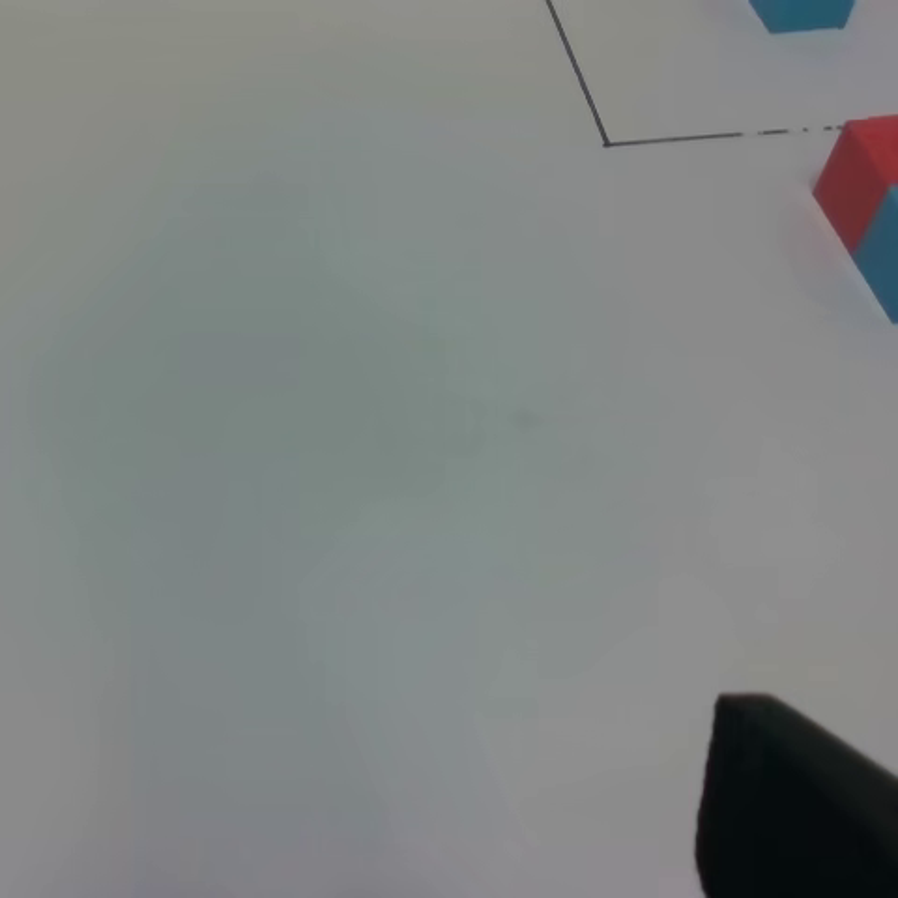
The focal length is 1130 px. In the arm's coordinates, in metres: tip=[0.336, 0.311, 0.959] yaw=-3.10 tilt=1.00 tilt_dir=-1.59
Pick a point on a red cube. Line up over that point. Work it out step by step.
Red cube: pixel (861, 171)
Spot straight below the gripper: below the picture
Error right in the picture ≈ 0.239 m
Error up in the picture ≈ 0.307 m
Picture right, in the arm's axes = (cos(yaw), sin(yaw)) = (cos(-3.10), sin(-3.10)) = (-0.999, -0.042)
Picture up, in the arm's axes = (-sin(yaw), cos(yaw)) = (0.042, -0.999)
Move = error right * picture right + error up * picture up = 0.239 * (-0.999, -0.042) + 0.307 * (0.042, -0.999) = (-0.226, -0.317) m
Goal = tip + move = (0.336, 0.311) + (-0.226, -0.317) = (0.110, -0.006) m
Distance to move = sqrt((-0.226)^2 + (-0.317)^2) = 0.389 m
Lined up before the move (within 0.02 m)? 0.389 >= 0.02, so no
